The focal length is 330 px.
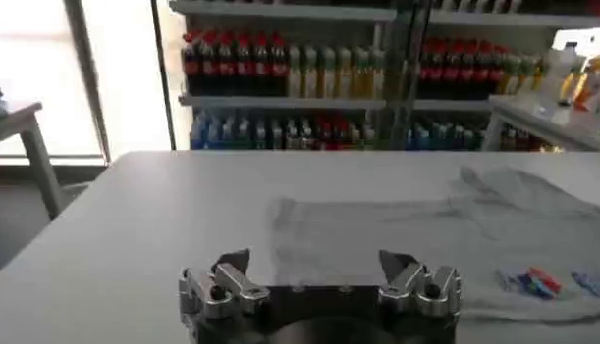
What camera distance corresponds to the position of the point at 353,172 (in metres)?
0.623

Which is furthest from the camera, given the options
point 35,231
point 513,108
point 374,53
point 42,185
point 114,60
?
point 114,60

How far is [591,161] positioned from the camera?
73.2 centimetres

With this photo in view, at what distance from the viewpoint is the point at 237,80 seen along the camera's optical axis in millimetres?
1363

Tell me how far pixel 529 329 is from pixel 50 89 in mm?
2486

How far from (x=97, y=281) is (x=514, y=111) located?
134.1 cm

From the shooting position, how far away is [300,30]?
5.274ft

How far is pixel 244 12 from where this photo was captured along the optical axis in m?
1.260

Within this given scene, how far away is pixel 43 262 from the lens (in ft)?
1.210

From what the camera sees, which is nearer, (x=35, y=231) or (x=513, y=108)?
(x=513, y=108)

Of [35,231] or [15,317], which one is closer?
[15,317]

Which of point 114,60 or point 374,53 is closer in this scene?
point 374,53

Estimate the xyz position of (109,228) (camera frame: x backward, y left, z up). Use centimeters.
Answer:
(-43.2, 25.8, -7.7)

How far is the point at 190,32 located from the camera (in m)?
1.423

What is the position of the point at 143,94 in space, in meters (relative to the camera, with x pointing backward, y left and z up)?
(-1.997, 0.969, 0.481)

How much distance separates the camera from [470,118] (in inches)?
68.96

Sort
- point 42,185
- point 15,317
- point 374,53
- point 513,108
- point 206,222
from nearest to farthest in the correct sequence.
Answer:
1. point 15,317
2. point 206,222
3. point 42,185
4. point 513,108
5. point 374,53

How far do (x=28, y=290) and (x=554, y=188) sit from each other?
2.651 feet

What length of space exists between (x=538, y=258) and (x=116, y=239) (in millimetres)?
547

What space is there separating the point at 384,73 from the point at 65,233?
130.2cm

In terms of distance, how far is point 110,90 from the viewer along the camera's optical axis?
1.967 m

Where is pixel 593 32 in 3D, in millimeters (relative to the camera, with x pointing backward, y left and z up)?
(-1682, -1496, 710)

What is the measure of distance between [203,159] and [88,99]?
1723mm
